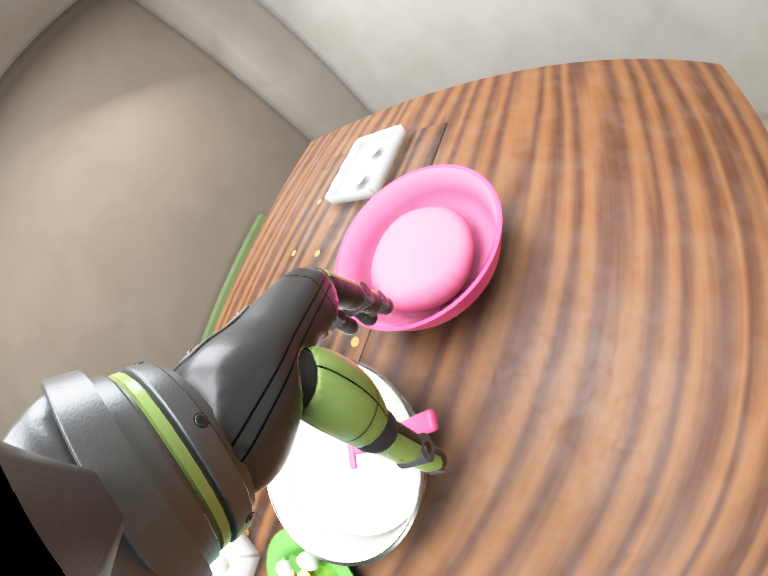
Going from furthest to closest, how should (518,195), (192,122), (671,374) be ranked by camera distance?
(192,122) > (518,195) > (671,374)

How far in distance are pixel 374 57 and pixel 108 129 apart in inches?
61.09

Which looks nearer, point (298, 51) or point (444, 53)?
point (444, 53)

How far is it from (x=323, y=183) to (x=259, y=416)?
76.5cm

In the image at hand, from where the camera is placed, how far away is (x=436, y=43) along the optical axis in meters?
1.196

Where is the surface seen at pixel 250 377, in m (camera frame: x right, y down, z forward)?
(-0.036, 0.024, 0.072)

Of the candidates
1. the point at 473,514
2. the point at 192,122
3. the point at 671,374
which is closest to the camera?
the point at 671,374

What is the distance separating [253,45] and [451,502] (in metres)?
2.018

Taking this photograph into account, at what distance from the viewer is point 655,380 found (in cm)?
18.8

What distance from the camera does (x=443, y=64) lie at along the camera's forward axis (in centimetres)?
132.0

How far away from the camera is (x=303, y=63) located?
4.649 ft

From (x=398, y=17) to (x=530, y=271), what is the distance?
5.300 ft

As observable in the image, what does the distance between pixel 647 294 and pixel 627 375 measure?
0.292ft

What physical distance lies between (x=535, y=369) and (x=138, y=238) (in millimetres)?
1632

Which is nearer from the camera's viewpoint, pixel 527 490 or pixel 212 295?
pixel 527 490

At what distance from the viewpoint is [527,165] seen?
384 millimetres

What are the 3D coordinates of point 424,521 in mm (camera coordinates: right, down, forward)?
(46, 268, 261)

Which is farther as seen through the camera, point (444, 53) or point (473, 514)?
point (444, 53)

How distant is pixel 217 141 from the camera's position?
1323mm

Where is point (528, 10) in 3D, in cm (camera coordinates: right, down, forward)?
(67.2, -129.1, 81.1)

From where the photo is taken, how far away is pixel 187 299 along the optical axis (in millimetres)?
1323

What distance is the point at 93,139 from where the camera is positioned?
0.795m

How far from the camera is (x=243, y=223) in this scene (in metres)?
1.527
